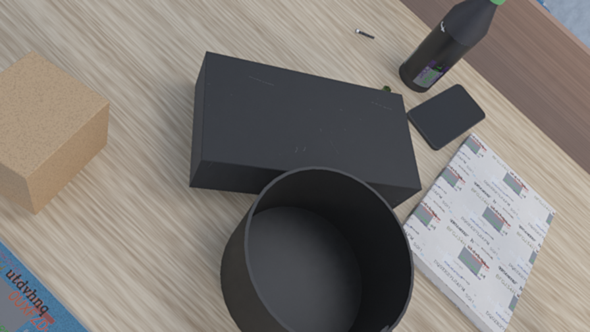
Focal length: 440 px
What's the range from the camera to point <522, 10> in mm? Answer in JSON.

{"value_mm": 772}

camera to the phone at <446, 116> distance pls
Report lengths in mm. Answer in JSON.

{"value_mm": 686}

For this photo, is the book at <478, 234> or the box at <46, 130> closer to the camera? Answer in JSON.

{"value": "box"}

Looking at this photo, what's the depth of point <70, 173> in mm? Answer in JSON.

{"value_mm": 421}

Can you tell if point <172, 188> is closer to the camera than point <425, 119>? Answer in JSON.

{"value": true}

